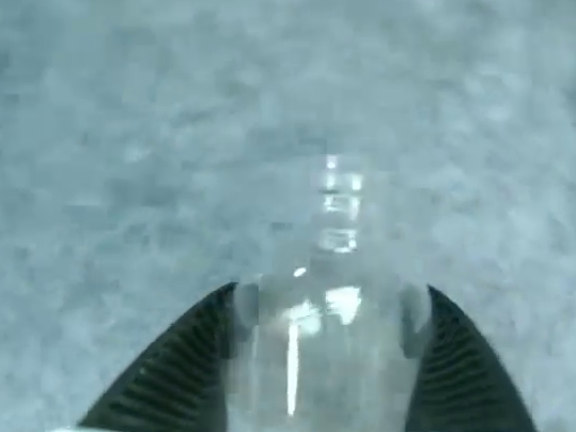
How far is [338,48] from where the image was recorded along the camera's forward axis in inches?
4.13

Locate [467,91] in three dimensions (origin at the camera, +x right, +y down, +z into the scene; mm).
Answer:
(41, -28, 106)

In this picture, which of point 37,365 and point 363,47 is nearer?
point 363,47

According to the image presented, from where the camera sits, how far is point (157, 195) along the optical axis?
11.7 cm

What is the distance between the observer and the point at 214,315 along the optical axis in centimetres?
10.7

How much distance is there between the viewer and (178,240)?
120mm

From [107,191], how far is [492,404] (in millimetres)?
93

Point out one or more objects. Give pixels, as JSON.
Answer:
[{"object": "bottle", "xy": [326, 344]}]

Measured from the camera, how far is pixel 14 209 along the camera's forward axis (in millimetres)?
120

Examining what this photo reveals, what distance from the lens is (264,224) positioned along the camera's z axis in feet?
0.39

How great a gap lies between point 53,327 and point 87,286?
0.051ft

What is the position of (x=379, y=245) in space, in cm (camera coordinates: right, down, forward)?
(2.3, 0.7, 11.9)

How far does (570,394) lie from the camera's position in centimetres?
12.9

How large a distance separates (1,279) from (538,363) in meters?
0.14

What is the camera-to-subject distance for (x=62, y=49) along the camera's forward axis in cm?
10.8

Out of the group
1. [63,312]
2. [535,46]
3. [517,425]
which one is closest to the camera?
[517,425]

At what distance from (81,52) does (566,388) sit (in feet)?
0.49
